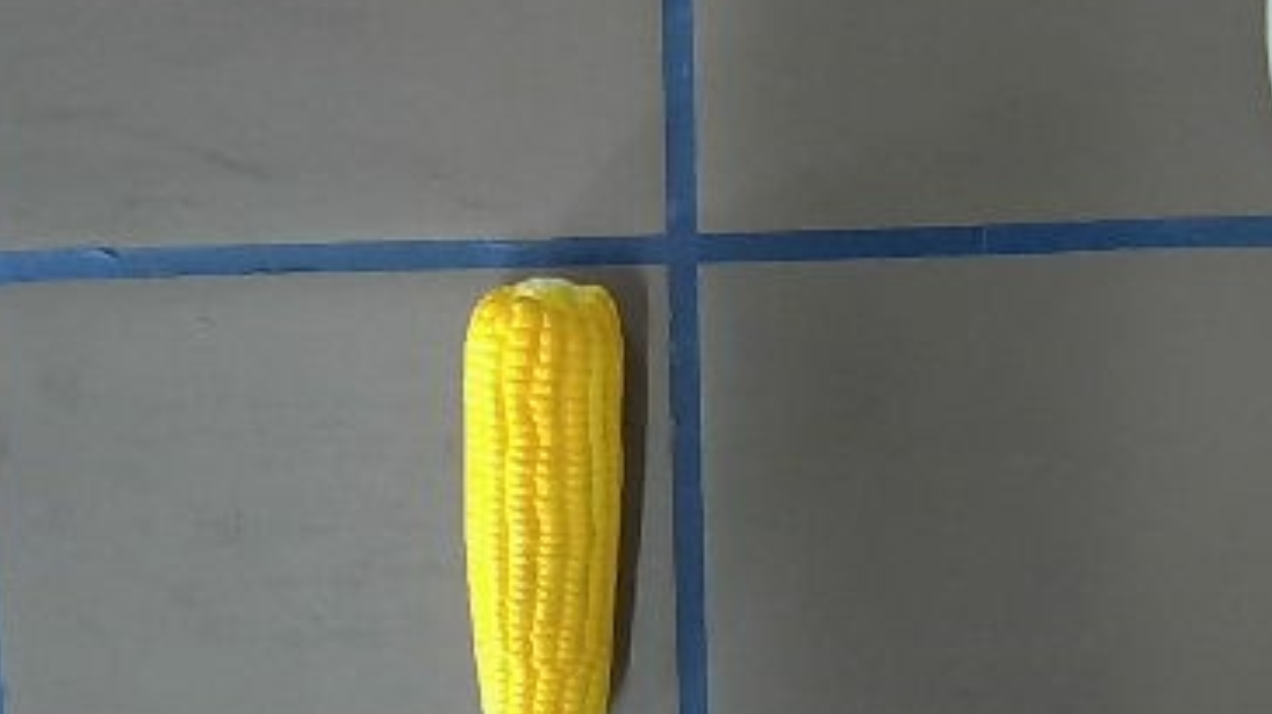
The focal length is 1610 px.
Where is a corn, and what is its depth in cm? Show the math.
Pixel: (545, 562)
Opposite edges: (468, 562), (615, 562)
Size in pixels = 615 − 468 = 147 px
Physical size ≈ 4.5 cm
Distance = focal length × physical size / size in pixels = 1610 × 4.5 / 147 = 49.3 cm
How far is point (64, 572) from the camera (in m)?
0.545
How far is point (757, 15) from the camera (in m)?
0.519
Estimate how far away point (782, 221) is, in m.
0.525
